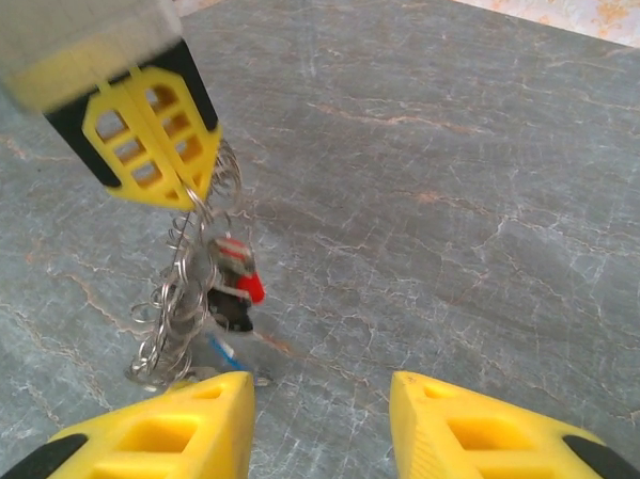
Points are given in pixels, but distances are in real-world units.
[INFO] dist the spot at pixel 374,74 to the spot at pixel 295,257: 10.8in
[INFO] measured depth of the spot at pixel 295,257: 12.3in
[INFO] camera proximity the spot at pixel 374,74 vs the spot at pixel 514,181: the spot at pixel 514,181
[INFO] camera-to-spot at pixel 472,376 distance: 9.5in
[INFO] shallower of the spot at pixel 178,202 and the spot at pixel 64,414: the spot at pixel 178,202
